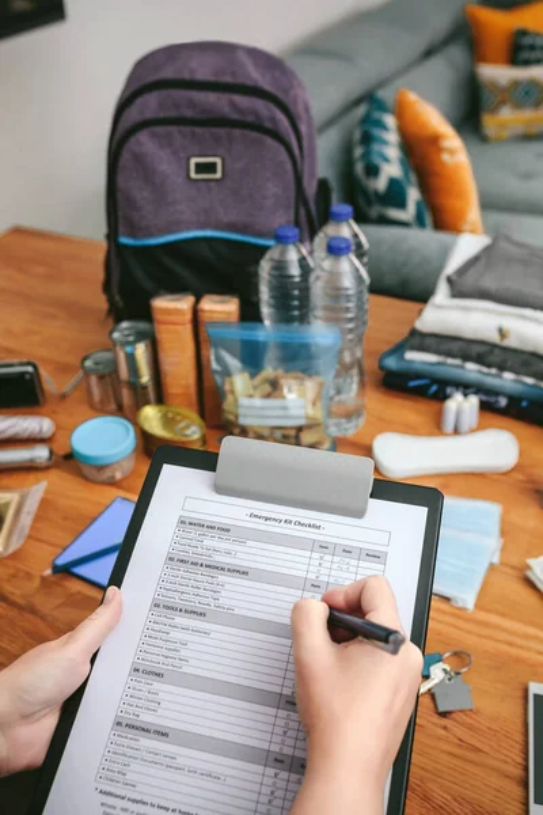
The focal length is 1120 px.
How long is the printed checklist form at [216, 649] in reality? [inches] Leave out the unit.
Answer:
12.3
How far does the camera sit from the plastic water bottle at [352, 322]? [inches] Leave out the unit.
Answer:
48.0
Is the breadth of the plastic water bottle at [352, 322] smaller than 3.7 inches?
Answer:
yes
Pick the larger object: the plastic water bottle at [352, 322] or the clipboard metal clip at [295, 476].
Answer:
plastic water bottle
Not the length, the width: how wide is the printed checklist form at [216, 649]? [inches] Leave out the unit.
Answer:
7.0
